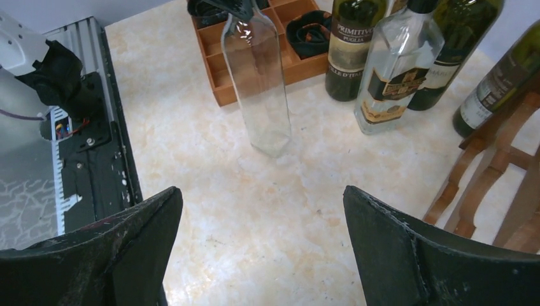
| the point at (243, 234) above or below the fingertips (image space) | below |
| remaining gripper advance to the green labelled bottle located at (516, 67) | 216 mm |
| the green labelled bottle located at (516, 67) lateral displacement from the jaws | 307 mm right |
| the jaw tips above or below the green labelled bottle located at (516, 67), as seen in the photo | below |
